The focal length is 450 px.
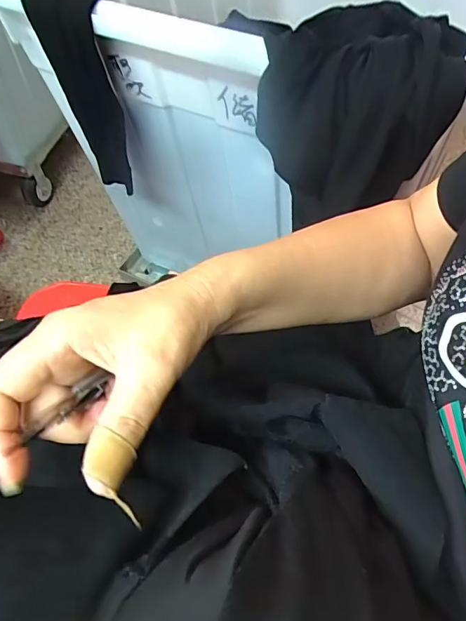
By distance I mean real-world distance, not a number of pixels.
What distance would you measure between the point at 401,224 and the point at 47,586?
302mm

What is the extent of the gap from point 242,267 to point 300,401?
3.36 inches

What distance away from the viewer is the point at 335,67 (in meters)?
0.432

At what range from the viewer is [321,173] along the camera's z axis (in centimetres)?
46.6

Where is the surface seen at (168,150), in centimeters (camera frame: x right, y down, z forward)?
(-10.6, -26.5, 76.8)

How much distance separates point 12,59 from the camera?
3.968 feet

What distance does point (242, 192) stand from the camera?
744 mm

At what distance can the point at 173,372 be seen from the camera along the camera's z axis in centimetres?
21.9

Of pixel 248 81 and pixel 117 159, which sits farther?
pixel 117 159

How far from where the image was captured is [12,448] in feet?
0.686

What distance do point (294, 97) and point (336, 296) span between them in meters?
0.229

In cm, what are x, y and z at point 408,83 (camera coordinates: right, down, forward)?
(15.8, -20.4, 40.6)

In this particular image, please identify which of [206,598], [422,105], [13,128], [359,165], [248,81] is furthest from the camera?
[13,128]

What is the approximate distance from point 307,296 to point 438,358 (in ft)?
0.313

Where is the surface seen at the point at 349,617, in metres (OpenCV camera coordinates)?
(0.040, 0.105, 0.148)

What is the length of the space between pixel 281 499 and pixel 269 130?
377mm

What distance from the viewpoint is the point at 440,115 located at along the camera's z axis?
1.375ft

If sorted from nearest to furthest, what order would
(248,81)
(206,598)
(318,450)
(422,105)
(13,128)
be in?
(206,598)
(318,450)
(422,105)
(248,81)
(13,128)

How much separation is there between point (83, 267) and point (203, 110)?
0.889 m

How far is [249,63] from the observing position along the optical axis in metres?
0.521

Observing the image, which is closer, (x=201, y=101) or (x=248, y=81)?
(x=248, y=81)

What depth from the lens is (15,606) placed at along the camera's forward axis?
163 millimetres

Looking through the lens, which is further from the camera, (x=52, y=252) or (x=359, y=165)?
(x=52, y=252)
